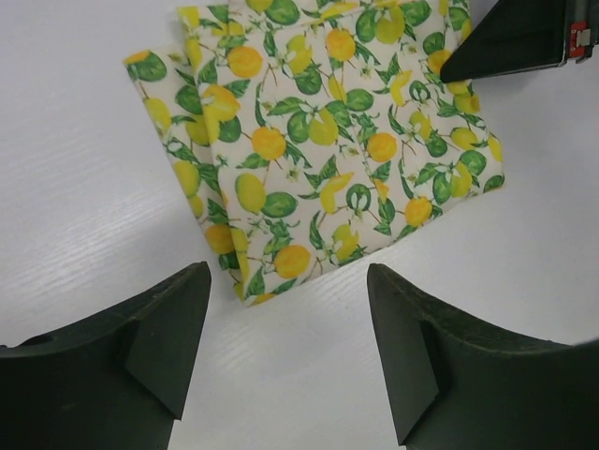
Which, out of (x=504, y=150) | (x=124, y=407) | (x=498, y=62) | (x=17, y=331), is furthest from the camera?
(x=504, y=150)

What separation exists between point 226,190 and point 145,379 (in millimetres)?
151

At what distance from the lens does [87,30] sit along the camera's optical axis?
0.22m

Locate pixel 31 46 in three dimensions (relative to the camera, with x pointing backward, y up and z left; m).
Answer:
(-0.208, 0.105, 0.156)

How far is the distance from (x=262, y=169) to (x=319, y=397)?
16.8cm

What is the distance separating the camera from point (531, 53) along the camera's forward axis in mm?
256

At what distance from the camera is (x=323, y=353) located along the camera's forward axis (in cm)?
26.7

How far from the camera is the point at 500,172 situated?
0.30 metres

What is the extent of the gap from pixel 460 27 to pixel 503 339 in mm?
300

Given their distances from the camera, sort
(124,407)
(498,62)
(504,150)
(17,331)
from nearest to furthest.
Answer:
(124,407)
(17,331)
(498,62)
(504,150)

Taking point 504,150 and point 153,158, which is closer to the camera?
point 153,158

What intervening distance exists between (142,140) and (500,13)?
0.871 ft

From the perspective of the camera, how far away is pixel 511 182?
0.32 metres

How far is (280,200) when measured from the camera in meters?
0.24

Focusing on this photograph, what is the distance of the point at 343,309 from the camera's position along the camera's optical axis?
0.27 m

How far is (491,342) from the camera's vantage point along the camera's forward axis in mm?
71

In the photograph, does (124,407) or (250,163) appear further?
(250,163)

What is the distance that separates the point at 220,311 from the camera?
243mm

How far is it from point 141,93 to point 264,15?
3.86 inches

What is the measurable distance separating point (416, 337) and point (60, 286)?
8.28 inches

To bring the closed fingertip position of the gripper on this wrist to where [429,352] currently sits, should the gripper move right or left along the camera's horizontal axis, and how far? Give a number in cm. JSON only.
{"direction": "right", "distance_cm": 3.5}

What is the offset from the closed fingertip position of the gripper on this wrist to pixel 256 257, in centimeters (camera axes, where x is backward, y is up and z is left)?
(-8.5, -0.1, 2.3)

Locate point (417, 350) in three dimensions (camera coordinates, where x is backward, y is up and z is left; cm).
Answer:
(-9.1, -3.0, -2.9)

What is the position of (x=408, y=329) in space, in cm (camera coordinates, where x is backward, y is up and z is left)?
(-9.9, -2.7, -2.9)

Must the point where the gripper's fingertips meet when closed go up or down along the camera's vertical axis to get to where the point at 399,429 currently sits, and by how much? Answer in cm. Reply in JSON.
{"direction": "down", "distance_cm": 4.4}

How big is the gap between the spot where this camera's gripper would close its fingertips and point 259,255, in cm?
8.8
